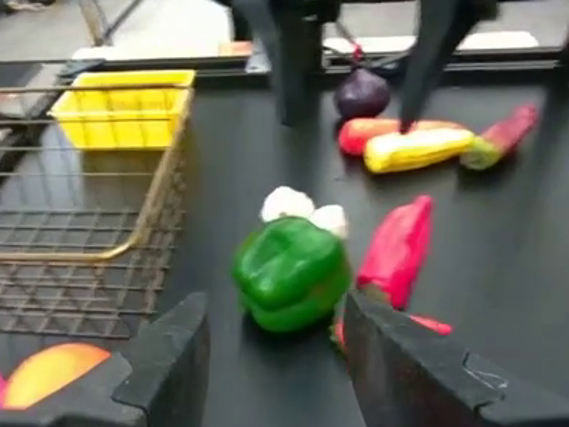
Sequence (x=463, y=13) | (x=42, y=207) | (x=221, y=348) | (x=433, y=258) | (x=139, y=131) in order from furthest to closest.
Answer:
1. (x=139, y=131)
2. (x=42, y=207)
3. (x=433, y=258)
4. (x=221, y=348)
5. (x=463, y=13)

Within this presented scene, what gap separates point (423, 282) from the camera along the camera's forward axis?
1.293 feet

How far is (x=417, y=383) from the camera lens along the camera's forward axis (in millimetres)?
72

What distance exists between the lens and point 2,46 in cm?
310.6

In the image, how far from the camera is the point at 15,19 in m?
3.536

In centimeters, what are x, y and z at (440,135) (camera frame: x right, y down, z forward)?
(16.3, -8.2, 51.4)

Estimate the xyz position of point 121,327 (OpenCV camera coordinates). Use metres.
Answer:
(-0.132, 0.092, 0.359)

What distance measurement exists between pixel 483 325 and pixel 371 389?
307mm

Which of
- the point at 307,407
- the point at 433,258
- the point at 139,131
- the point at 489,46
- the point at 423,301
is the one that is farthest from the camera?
the point at 489,46

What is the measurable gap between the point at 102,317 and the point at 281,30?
257 mm

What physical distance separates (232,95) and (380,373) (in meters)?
0.612

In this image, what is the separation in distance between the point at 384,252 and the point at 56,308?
0.901 feet

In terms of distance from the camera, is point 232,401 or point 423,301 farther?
point 423,301

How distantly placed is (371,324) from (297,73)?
0.773ft

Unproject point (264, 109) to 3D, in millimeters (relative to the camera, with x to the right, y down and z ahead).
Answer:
(-28, -138, 623)

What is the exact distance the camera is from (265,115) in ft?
2.011

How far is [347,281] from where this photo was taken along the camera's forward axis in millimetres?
354

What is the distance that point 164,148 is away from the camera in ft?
1.812

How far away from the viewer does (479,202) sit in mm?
472

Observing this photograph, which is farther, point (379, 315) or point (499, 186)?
point (499, 186)

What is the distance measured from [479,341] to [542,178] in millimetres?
231

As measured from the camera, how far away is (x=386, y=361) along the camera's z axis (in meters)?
0.082
